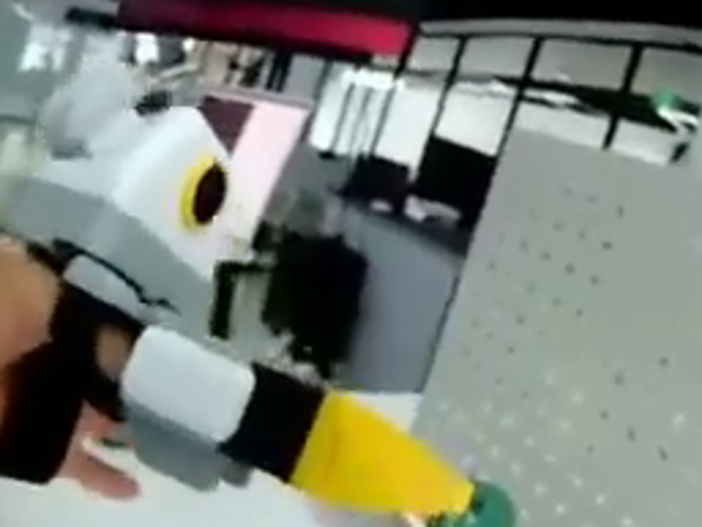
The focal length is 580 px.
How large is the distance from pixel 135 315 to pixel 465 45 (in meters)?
5.242

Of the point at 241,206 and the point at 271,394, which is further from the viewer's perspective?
the point at 241,206

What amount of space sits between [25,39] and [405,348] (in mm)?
4824

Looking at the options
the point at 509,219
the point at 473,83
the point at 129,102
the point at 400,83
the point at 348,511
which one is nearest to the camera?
the point at 129,102

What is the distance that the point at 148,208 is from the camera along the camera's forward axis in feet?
0.598

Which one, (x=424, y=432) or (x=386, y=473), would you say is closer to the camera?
(x=386, y=473)

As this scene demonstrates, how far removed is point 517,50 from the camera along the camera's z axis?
14.588ft

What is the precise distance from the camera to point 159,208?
0.187 meters

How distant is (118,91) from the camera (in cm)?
19.4

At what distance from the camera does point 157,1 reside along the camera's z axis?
0.867 meters

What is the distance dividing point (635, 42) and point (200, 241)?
4.189 metres

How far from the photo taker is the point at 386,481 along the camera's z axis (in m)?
0.142

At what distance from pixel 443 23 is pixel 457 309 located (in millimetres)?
5128

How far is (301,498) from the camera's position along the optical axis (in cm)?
50.7

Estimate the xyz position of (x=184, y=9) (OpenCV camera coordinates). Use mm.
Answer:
(-275, -405, 837)

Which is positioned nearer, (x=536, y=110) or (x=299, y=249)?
(x=299, y=249)

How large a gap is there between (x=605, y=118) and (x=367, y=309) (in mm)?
2313

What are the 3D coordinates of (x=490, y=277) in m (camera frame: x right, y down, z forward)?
(0.114, 0.011, 0.465)

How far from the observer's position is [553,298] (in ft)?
1.313

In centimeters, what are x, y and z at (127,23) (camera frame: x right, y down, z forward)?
(-40.4, -42.5, 90.7)

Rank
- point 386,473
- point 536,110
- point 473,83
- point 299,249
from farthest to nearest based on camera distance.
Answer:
point 473,83, point 536,110, point 299,249, point 386,473

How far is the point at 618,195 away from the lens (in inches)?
14.17

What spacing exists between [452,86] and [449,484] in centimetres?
509.2
